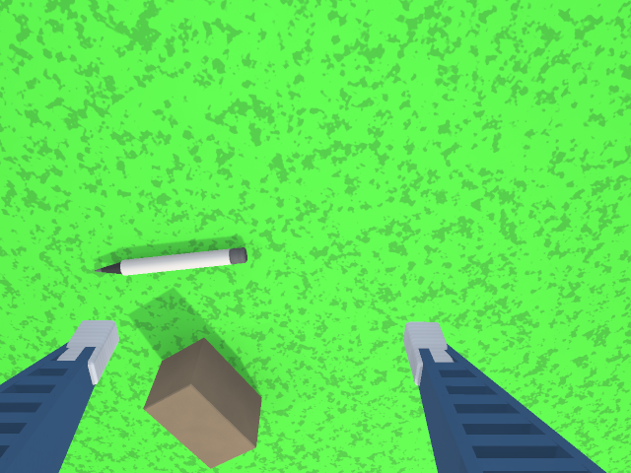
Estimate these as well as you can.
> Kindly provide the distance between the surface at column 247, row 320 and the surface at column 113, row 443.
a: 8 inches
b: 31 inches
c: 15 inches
a
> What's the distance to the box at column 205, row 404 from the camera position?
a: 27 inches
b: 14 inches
b
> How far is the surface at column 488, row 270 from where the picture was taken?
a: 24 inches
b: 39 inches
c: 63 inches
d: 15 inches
d
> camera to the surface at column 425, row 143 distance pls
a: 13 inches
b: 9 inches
a
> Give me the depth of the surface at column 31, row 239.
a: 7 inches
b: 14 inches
b
